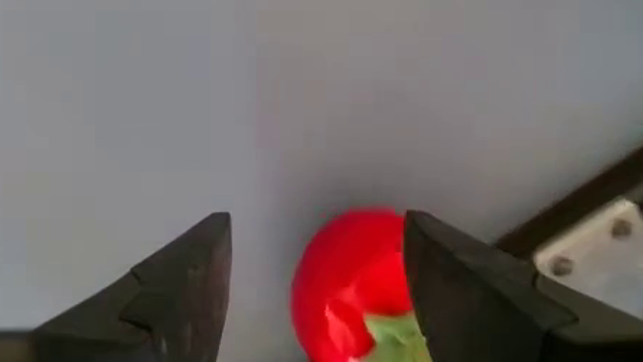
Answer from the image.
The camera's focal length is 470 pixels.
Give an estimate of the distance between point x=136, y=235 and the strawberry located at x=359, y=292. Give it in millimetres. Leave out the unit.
98
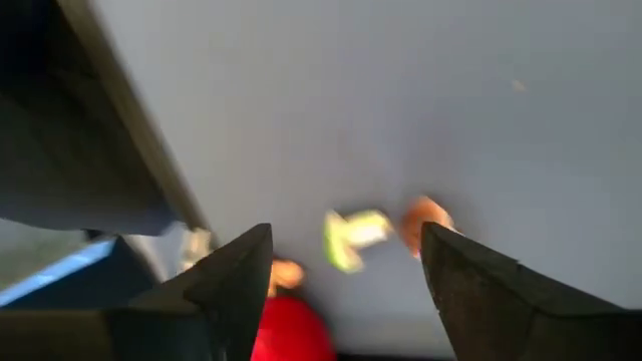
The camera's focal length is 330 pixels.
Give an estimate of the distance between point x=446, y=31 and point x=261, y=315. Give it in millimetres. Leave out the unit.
118
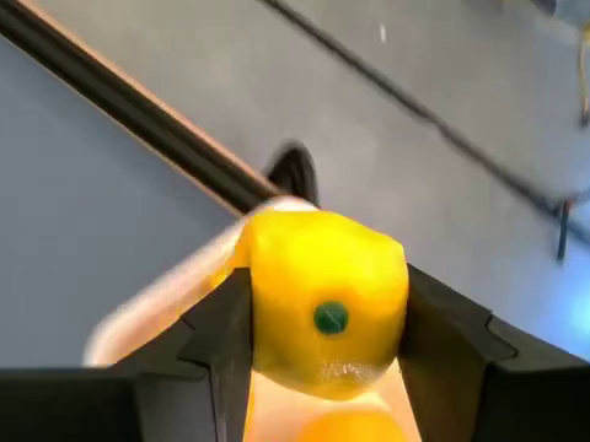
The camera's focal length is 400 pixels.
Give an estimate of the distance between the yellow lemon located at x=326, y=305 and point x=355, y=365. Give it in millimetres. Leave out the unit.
16
